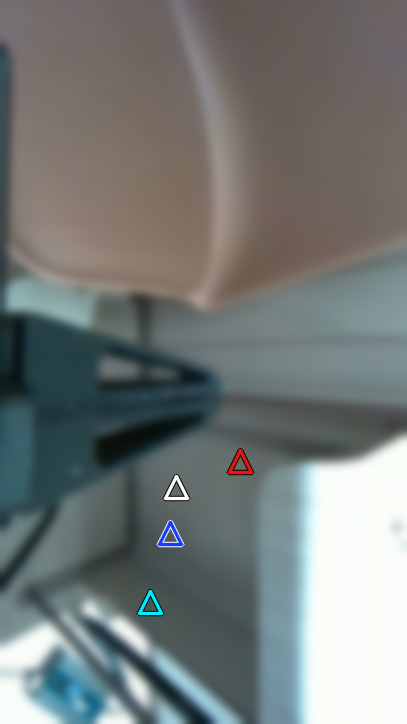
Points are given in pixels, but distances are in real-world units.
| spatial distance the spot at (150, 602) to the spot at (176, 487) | 0.25 m. |
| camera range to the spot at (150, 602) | 0.79 m. |
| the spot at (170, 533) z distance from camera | 0.85 m. |
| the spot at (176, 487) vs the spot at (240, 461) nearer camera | The spot at (240, 461). |
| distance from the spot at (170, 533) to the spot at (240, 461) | 0.30 m. |
